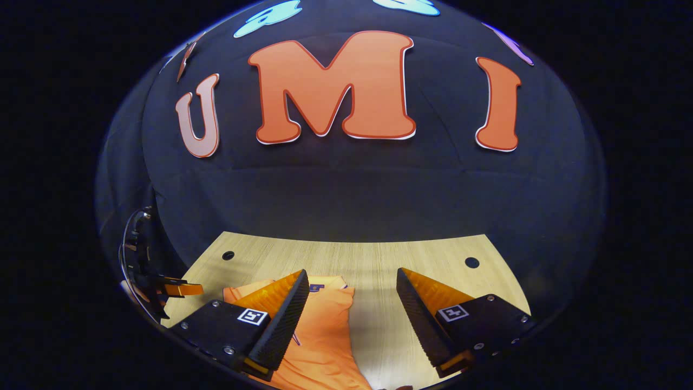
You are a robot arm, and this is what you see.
**From the viewpoint of this shot, is the table @ (379, 260) under 1 m away? Write 1 for yes and 0 for no.**
1

